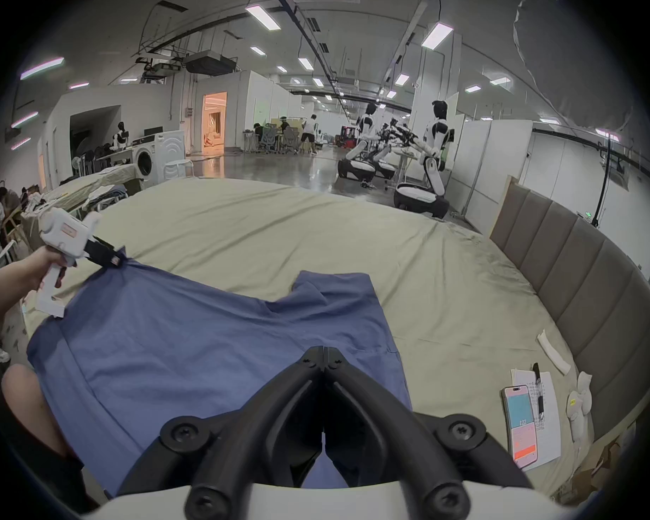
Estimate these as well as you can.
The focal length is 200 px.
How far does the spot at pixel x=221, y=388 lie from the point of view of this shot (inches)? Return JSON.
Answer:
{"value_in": 7.5}
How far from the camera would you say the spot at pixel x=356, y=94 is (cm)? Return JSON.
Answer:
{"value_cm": 610.8}
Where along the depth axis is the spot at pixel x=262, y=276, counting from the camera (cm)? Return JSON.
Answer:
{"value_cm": 38.0}
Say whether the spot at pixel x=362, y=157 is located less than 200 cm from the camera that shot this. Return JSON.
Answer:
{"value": false}
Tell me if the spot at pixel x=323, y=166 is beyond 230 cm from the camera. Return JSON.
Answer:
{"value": true}
